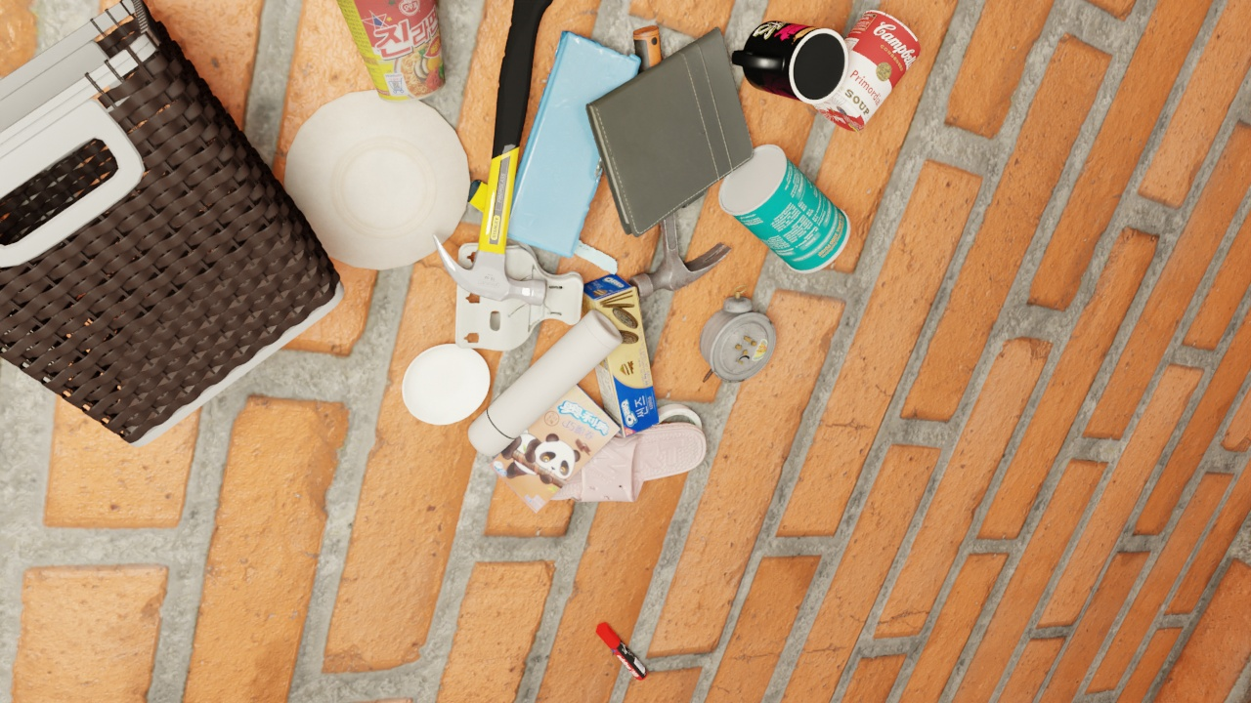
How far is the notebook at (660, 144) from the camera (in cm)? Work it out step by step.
Endpoints: (718, 29), (628, 233)
Physical size ≈ 25.3 cm
Apparent size = √((718 − 628)² + (233 − 29)²) = 223 px
Focal length ≈ 900 px
Depth = focal length × physical size ÷ apparent size = 900 × 25.3 ÷ 223 = 102.1 cm
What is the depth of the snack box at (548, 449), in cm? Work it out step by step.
Endpoints: (510, 488), (599, 406)
Physical size ≈ 15.3 cm
Apparent size = √((599 − 510)² + (488 − 406)²) = 121 px
Depth = focal length × physical size ÷ apparent size = 900 × 15.3 ÷ 121 = 113.8 cm
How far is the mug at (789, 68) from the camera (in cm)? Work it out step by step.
Endpoints: (731, 61), (848, 61)
Physical size ≈ 13.5 cm
Apparent size = 848 − 731 = 117 px
Depth = focal length × physical size ÷ apparent size = 900 × 13.5 ÷ 117 = 103.8 cm
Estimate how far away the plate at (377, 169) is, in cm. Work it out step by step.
Endpoints: (283, 182), (471, 182)
Physical size ≈ 19.4 cm
Apparent size = 471 − 283 = 188 px
Depth = focal length × physical size ÷ apparent size = 900 × 19.4 ÷ 188 = 92.9 cm
